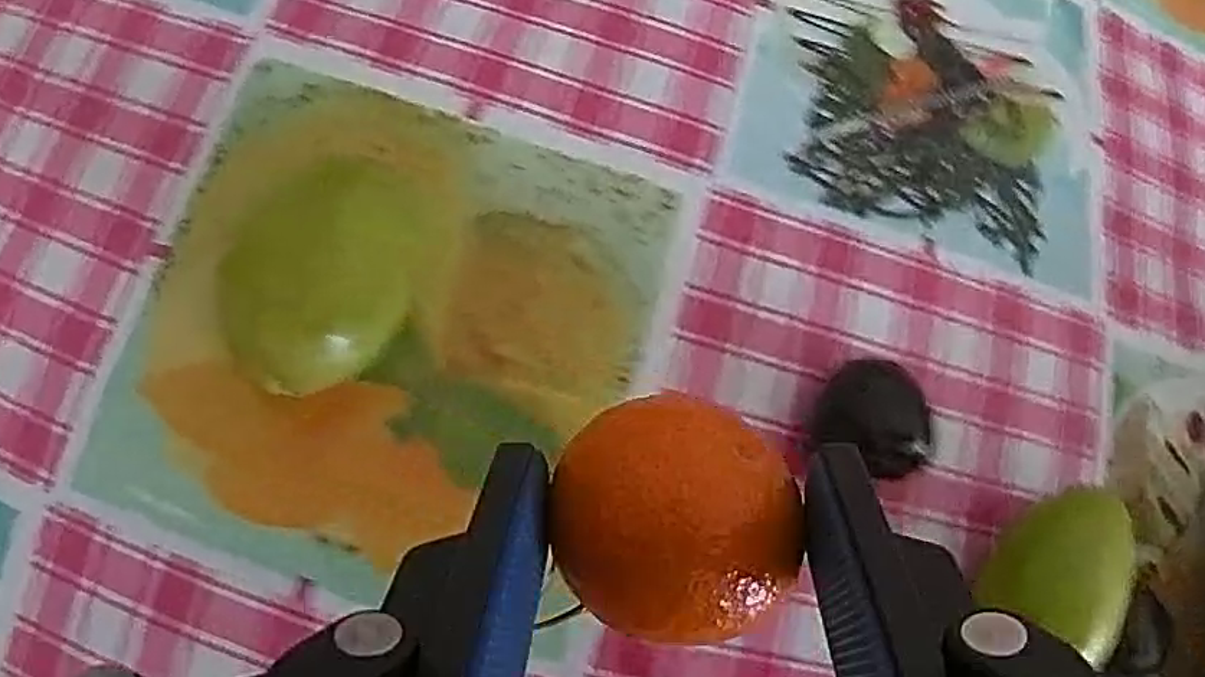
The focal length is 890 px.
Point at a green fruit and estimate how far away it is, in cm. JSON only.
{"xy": [1060, 571], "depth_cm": 16.8}
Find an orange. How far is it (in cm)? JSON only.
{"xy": [675, 512], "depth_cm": 10.9}
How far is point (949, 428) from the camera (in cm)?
20.8
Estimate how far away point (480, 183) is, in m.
0.204
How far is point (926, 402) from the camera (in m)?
0.190
